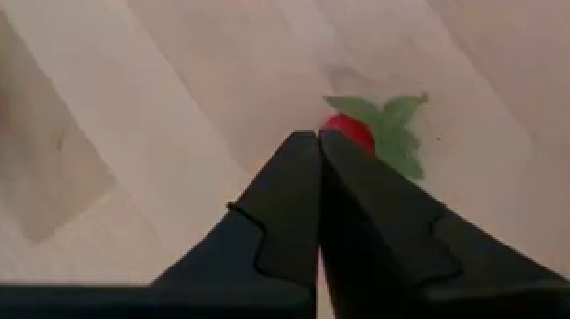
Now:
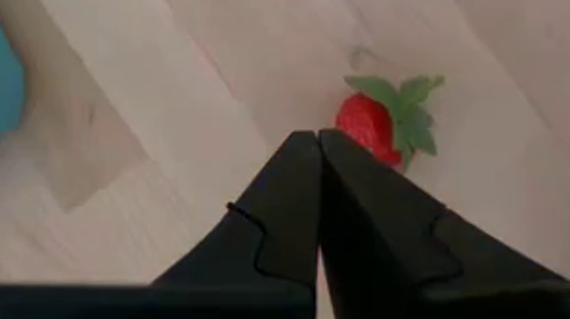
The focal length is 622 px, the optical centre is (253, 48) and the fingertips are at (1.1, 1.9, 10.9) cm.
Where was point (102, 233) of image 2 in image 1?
[69, 267]
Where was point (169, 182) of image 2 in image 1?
[142, 210]
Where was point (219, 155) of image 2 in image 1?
[193, 181]
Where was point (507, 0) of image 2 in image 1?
[493, 15]
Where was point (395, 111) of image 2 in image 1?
[378, 132]
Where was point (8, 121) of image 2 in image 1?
out of view
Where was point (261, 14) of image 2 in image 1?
[237, 33]
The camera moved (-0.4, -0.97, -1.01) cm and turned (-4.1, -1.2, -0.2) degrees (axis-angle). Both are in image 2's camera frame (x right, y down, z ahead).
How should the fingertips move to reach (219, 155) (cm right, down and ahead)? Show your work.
In image 1: (193, 181)
Lens distortion: small
Corrected for the turn = (193, 181) rotated by (4.1, 1.2, 0.2) degrees = (206, 135)
Parallax in y = 135 - 155 = -20 px
Pixels from centre = 135 - 48 = 87 px
Depth = (focal length · move down - pixels from centre · move ahead) / parallax = (622 · (-0.97) - 87 · (-1.01)) / (-20) = (-603.34 - (-87.87)) / (-20) = -515.47 / (-20) = 25.8 cm
Right of the camera = (x - centre x) · depth / focal length = (219 - 253) · 25.8 / 622 = -1.4 cm
Down from the camera = (y - centre y) · depth / focal length = (155 - 48) · 25.8 / 622 = 4.4 cm
From the fingertips = (right, down, depth) - fingertips = (-1.4, 4.4, 25.8) - (1.1, 1.9, 10.9) = (-2.5, 2.5, 14.9) cm
Between the fingers? no
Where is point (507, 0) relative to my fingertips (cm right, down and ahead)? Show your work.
In image 1: (493, 15)
Lens distortion: small
Corrected for the turn = (493, 15) rotated by (4.1, 1.2, 0.2) degrees = (510, -29)
Parallax in y = -29 - 0 = -29 px
Pixels from centre = -29 - 48 = -77 px
Depth = (focal length · move down - pixels from centre · move ahead) / parallax = (622 · (-0.97) - (-77) · (-1.01)) / (-29) = (-603.34 - 77.77) / (-29) = -681.11 / (-29) = 23.5 cm
Right of the camera = (x - centre x) · depth / focal length = (507 - 253) · 23.5 / 622 = 9.6 cm
Down from the camera = (y - centre y) · depth / focal length = (0 - 48) · 23.5 / 622 = -1.8 cm
From the fingertips = (right, down, depth) - fingertips = (9.6, -1.8, 23.5) - (1.1, 1.9, 10.9) = (8.5, -3.7, 12.6) cm
Between the fingers? no
